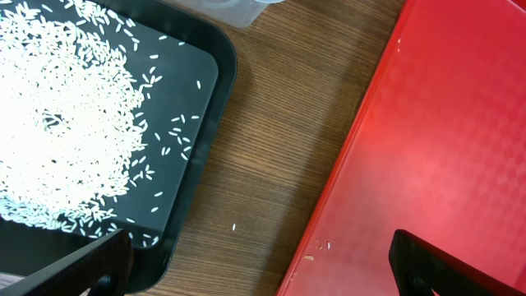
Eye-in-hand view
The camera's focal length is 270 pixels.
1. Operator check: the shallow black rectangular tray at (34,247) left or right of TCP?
Left, that's it.
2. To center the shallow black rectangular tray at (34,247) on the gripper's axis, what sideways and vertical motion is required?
You'd move 16.2 centimeters to the left and 7.2 centimeters down.
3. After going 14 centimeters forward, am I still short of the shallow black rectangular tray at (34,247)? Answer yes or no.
No
